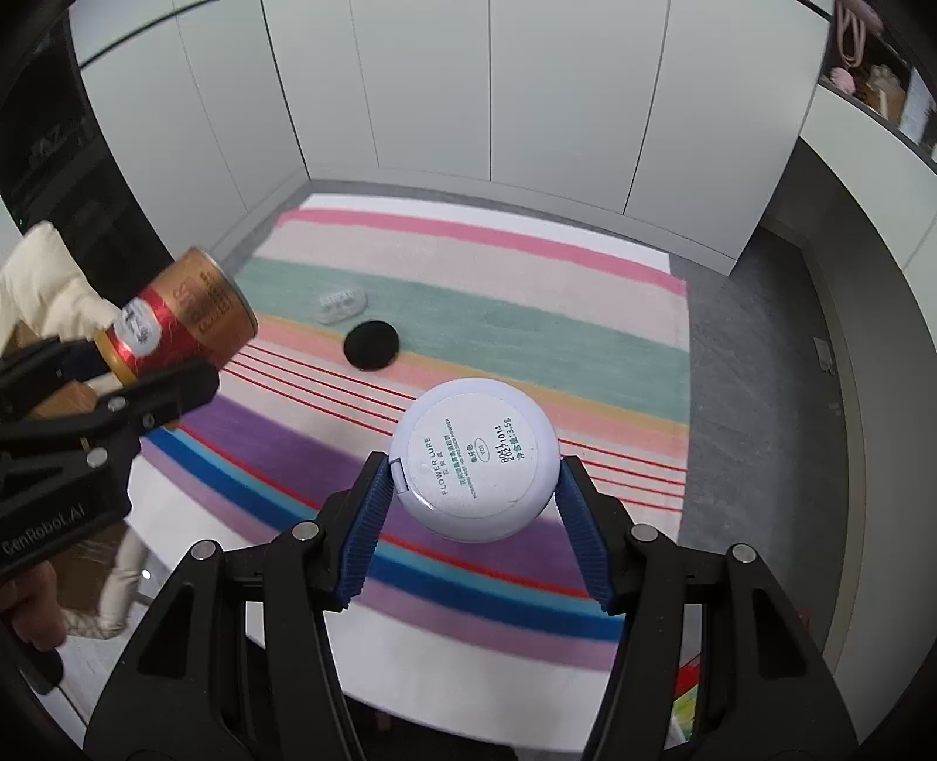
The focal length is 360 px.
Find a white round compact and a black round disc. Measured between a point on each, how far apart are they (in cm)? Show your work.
White round compact: pixel (475, 460), depth ≈ 10.8 cm
Black round disc: pixel (370, 346), depth ≈ 33.1 cm
Difference in the image plane ≈ 10.7 cm
Depth difference = 33.1 - 10.8 = 22.3 cm
Straight-line distance = sqrt(difference in the image plane^2 + depth difference^2) = sqrt(10.7^2 + 22.3^2) = 24.7 cm
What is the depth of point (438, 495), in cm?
10.1
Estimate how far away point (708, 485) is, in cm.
67.9
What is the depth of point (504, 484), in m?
0.104
